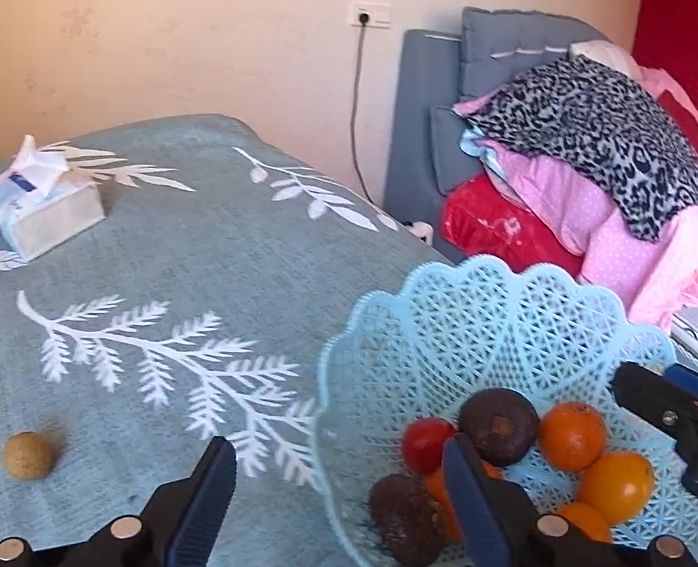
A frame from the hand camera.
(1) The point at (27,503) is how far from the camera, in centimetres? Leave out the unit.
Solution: 14.8
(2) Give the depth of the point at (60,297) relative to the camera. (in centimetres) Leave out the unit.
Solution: 26.4
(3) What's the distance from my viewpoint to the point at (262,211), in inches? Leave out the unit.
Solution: 14.9
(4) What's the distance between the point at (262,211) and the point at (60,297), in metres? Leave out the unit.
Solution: 0.191
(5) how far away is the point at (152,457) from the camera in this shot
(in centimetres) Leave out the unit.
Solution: 18.4
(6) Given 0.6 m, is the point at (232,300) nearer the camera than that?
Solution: yes
